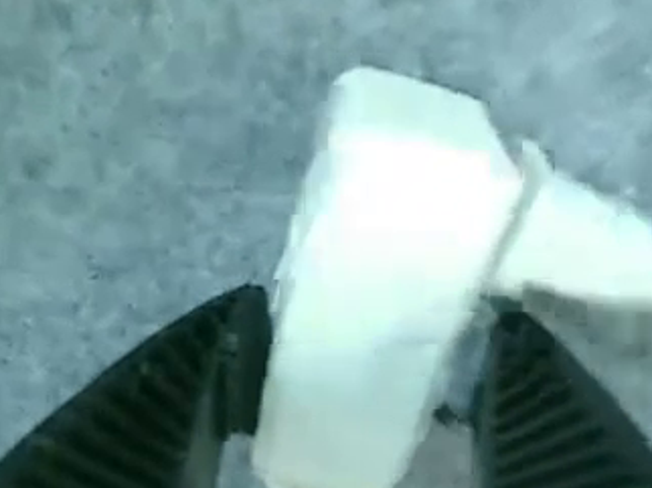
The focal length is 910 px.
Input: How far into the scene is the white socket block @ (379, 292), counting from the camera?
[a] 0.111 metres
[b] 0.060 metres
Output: a
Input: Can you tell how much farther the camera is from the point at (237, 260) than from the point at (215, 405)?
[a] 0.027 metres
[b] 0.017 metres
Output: a
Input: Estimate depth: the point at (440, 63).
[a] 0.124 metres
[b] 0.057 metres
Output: a
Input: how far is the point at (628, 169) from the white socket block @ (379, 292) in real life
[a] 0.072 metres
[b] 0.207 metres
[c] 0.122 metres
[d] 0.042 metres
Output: d
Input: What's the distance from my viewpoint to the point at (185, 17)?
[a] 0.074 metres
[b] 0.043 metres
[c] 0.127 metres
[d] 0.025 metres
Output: c
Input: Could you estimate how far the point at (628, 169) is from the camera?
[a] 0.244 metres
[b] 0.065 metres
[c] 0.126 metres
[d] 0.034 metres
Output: c
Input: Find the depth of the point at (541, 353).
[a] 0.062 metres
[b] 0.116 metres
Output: b
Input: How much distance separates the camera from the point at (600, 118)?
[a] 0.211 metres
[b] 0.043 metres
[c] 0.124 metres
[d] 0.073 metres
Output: c
